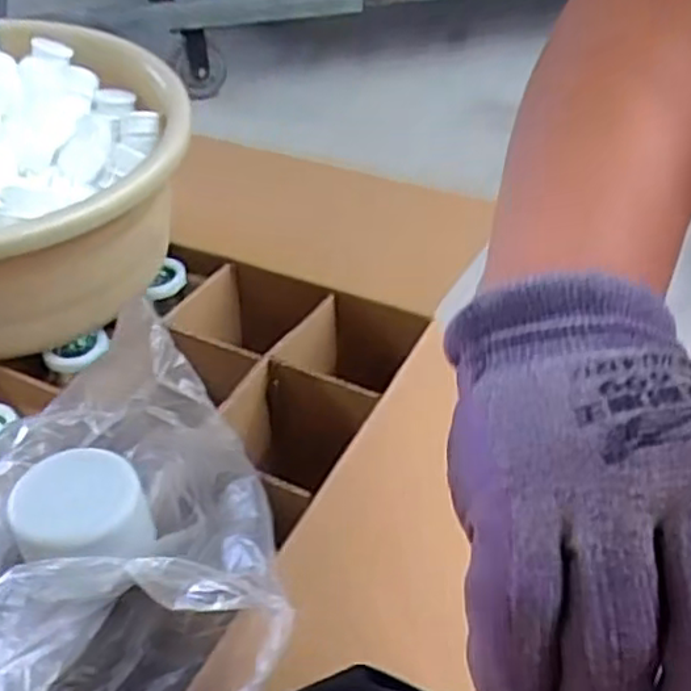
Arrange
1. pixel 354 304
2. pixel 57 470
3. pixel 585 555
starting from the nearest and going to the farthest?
1. pixel 585 555
2. pixel 57 470
3. pixel 354 304

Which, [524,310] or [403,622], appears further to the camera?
[403,622]

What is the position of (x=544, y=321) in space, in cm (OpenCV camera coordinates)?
(5.7, -0.7, 23.7)

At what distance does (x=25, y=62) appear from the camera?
2.707 ft

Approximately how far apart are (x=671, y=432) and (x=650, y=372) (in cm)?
2.4

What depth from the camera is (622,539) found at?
0.177 m

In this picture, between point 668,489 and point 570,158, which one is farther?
point 570,158

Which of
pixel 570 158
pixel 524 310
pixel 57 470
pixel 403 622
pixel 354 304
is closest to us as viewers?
pixel 524 310

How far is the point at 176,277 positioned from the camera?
835 mm

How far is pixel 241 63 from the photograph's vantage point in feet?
7.846

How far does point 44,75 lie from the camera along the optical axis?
2.703 ft

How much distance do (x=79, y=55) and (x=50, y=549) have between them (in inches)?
22.08

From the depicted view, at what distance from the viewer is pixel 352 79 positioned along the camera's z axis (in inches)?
85.58

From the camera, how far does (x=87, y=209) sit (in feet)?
2.088

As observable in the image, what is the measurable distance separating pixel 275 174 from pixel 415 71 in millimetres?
1306

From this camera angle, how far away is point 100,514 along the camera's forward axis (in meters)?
0.526

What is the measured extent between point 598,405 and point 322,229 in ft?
2.685

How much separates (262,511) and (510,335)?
328 mm

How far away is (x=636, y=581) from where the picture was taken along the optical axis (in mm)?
172

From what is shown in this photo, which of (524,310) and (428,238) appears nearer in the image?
(524,310)

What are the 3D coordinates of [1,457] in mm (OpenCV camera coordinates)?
(-237, 78, 567)

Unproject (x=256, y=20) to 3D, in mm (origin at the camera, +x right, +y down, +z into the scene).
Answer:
(-235, -861, 2242)
